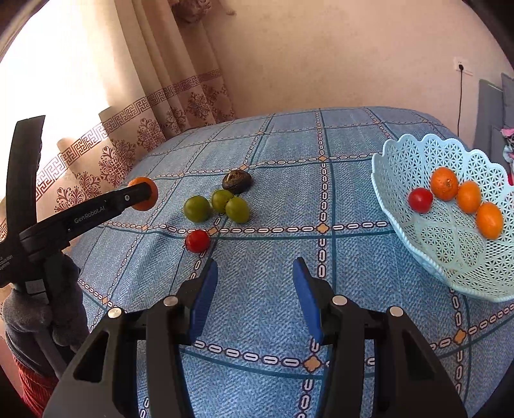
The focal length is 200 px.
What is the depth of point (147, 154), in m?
0.517
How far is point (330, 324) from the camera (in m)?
0.061
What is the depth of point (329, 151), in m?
0.280
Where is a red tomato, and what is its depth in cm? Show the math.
Location: (197, 240)
Endpoints: (197, 229), (197, 252)
Size in the image = 252 - 229 = 23 px
Physical size: about 2.5 cm
Distance from the camera = focal length * physical size / size in the image = 200 * 2.5 / 23 = 21.7 cm
